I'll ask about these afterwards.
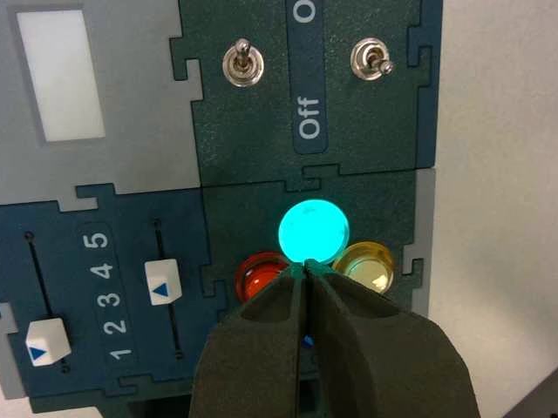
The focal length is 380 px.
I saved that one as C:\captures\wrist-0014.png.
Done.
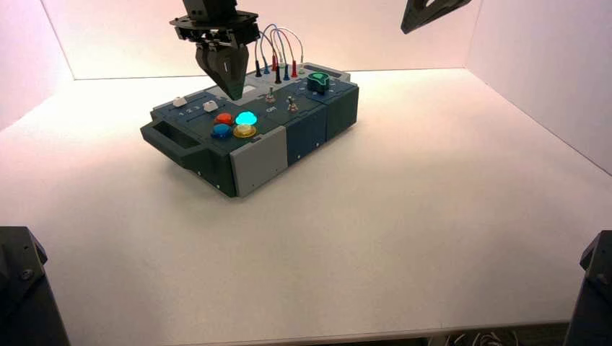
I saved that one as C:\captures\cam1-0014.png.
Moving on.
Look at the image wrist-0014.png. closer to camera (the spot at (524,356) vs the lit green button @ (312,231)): the lit green button @ (312,231)
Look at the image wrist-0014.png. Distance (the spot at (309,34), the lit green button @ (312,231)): 9 cm
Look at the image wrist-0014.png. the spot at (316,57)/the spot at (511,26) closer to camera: the spot at (316,57)
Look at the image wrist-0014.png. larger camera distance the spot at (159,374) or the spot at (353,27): the spot at (159,374)
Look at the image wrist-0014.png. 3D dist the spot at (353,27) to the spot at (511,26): 16 cm
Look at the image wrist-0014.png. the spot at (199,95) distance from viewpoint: 16 cm
